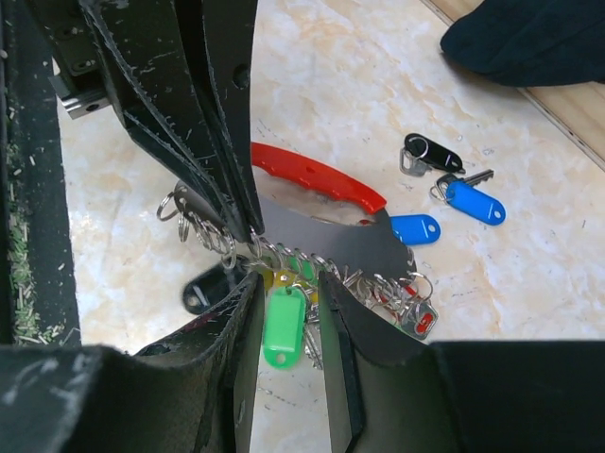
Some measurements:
Which way the blue tag near column 484, row 208 moves to reach the green tag near column 285, row 323, left or right in the image: left.
Along the image's vertical axis, the green tag near column 285, row 323 is displaced from the blue tag near column 484, row 208 in this direction: down.
